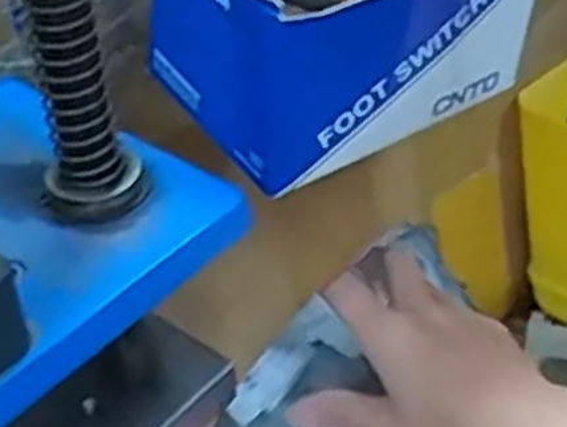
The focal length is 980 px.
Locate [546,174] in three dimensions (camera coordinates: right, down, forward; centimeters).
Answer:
(13.5, -2.0, 50.0)

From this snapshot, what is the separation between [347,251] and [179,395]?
14.6 centimetres

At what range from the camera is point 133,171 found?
306 mm

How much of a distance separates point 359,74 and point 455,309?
180 mm

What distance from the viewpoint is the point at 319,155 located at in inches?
12.85

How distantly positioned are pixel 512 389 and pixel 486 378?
0.012 m

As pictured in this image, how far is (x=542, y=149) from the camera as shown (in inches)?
19.44

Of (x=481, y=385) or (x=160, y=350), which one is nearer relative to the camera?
(x=160, y=350)

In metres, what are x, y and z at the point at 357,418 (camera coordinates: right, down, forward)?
(0.034, 0.093, 0.455)

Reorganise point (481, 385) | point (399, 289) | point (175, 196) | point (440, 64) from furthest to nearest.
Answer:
point (399, 289), point (481, 385), point (440, 64), point (175, 196)

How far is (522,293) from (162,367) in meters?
0.270

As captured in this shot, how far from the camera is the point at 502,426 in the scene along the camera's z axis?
1.342 ft

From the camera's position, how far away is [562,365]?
53.7cm

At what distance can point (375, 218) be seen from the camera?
47.9cm

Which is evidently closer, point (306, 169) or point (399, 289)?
point (306, 169)

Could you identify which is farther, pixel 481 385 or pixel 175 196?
pixel 481 385

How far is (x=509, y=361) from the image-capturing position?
43.8 cm

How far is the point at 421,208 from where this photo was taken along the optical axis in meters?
0.495

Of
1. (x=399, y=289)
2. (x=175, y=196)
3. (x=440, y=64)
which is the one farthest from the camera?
(x=399, y=289)

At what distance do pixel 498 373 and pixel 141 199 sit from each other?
201mm

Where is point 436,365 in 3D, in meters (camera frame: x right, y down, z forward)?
(0.067, 0.066, 0.430)

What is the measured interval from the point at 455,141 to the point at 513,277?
9.4 centimetres
